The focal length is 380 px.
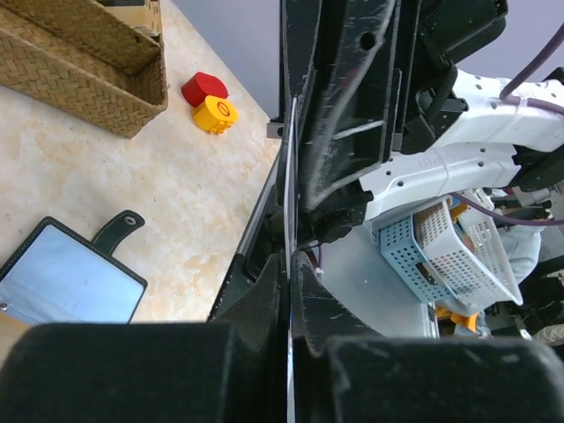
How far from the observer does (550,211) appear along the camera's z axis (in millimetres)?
945

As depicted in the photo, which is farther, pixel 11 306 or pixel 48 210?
pixel 48 210

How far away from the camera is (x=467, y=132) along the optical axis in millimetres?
360

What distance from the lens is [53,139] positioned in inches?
13.76

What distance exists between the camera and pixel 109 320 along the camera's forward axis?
312 millimetres

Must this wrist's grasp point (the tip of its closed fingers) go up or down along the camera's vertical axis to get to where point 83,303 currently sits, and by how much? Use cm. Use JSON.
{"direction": "down", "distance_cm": 5.3}

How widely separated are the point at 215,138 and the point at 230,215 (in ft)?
0.40

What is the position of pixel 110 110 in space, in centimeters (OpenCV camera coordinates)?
(-16.6, -9.8, 37.0)

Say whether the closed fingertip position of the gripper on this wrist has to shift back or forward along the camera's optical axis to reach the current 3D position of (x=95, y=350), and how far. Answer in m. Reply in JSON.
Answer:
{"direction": "back", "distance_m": 0.117}

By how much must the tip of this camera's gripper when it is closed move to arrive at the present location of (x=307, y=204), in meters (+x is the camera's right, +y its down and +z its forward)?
(0.007, -0.022, 0.003)

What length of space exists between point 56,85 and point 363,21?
0.29 meters

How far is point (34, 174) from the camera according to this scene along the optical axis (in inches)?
12.70

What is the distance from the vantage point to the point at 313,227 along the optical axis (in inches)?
18.78

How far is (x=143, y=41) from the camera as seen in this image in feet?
1.38

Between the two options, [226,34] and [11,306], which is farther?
[226,34]

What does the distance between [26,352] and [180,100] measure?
0.53 meters

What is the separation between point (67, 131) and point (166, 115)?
0.14m

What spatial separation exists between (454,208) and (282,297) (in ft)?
2.65

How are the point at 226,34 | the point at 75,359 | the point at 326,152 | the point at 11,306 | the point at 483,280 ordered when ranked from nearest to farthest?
the point at 75,359 → the point at 326,152 → the point at 11,306 → the point at 226,34 → the point at 483,280

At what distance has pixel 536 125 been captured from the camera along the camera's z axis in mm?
381

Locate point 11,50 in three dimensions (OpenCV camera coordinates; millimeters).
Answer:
(-212, -126, 299)

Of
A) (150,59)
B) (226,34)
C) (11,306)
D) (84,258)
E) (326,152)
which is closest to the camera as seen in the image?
(326,152)

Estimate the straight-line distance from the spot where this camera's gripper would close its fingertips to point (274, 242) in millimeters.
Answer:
383

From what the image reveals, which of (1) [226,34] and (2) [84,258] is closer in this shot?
(2) [84,258]

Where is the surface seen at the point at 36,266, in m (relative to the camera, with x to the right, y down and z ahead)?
(-0.183, 0.041, 0.285)

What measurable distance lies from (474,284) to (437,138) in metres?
0.57

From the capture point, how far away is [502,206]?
0.91 meters
